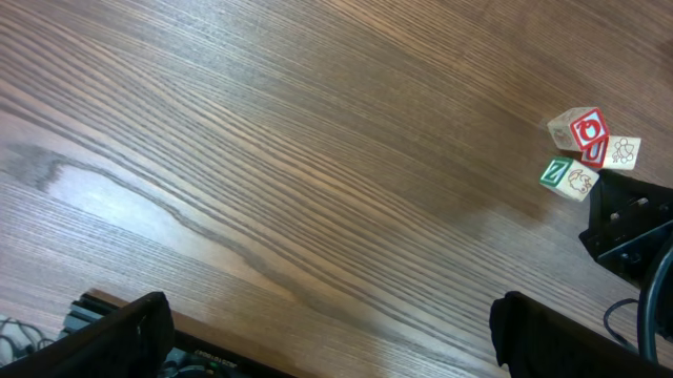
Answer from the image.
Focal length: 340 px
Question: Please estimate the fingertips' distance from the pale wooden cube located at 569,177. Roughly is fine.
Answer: 12 in

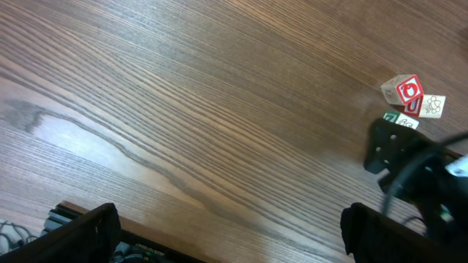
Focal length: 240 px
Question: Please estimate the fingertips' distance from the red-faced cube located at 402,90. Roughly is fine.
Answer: 12 in

